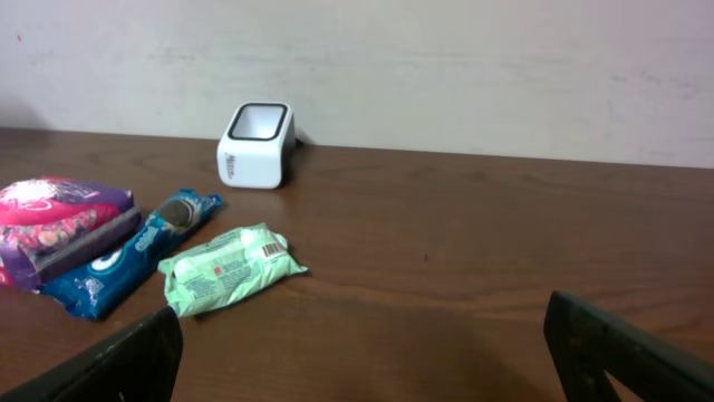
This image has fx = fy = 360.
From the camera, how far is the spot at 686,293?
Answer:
33.0 cm
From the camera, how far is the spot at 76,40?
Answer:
60.3 cm
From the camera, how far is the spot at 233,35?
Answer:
55.6 cm
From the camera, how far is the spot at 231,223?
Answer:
42.8 cm
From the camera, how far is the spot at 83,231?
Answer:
34.4 cm
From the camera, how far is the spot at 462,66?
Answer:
52.4 cm
